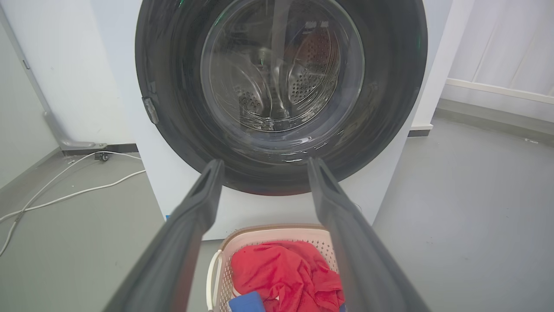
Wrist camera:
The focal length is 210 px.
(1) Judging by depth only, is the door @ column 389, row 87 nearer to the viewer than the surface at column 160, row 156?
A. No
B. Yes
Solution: B.
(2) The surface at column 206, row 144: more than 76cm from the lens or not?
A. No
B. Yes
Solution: A.
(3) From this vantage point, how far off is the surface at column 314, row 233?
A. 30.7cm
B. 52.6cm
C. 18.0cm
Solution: B.
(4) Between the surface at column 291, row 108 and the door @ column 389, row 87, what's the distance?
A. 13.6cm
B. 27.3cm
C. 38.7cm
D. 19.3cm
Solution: D.
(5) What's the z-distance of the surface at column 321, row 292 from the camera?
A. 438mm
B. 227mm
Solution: A.
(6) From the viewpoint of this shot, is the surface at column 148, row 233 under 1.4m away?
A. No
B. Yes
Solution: B.
